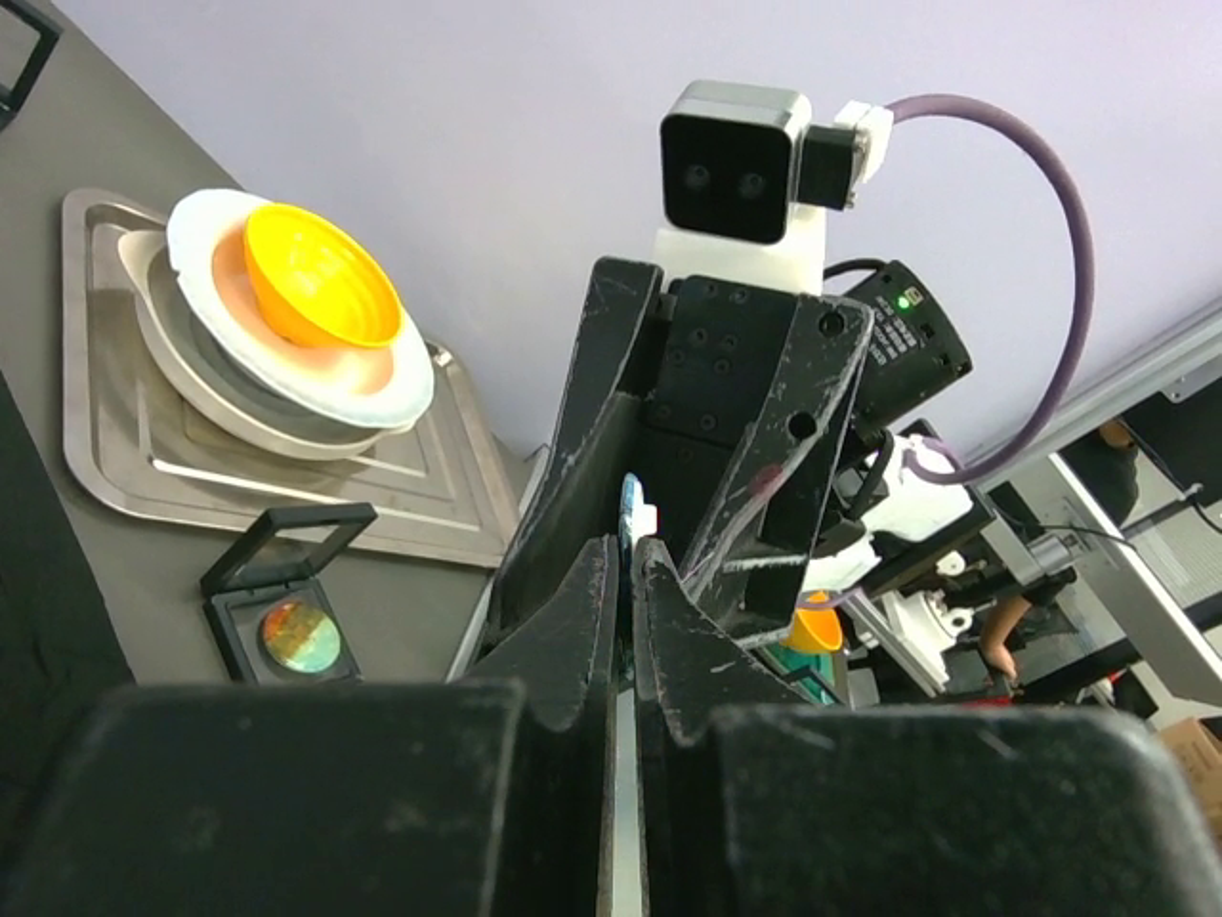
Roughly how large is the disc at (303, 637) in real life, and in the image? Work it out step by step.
Physical size: about 4.5 cm
Opposite edges: (264, 618), (339, 656)
Apparent size = sqrt((339 - 264)^2 + (656 - 618)^2) = 84 px
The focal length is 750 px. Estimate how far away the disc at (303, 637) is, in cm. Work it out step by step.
Depth = focal length * physical size / apparent size = 750 * 4.5 / 84 = 40.2 cm
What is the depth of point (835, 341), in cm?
21.1
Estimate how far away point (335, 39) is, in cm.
61.3
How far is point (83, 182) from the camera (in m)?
0.499
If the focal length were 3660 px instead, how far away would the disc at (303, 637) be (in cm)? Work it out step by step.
Depth = focal length * physical size / apparent size = 3660 * 4.5 / 84 = 196.1 cm
